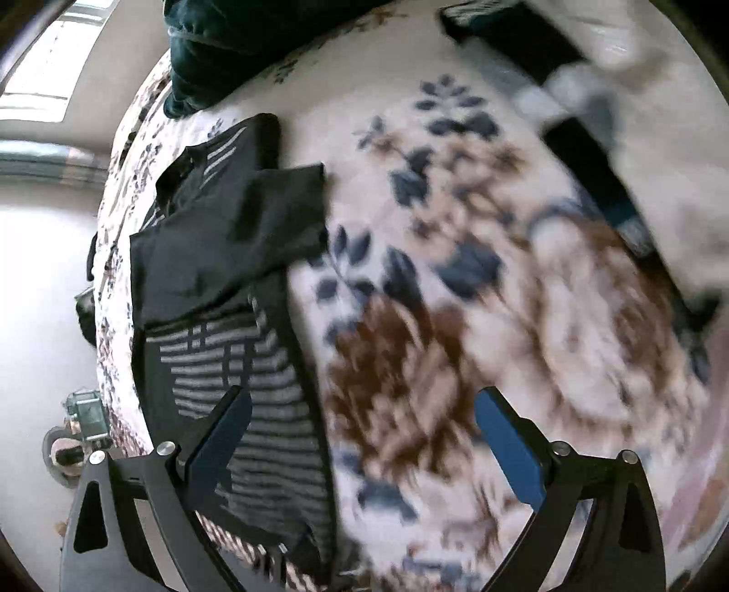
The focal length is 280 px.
What's the range from the camera to the surface at 469,314? No need to be exact.
Answer: Roughly 9 inches from the viewpoint.
Depth of the shirt at 237,355 from the viewer? No need to be exact.
Answer: About 13 inches from the camera.
Looking at this photo, what's the depth of the surface at 350,216? No need to be exact.
Answer: Maybe 10 inches.
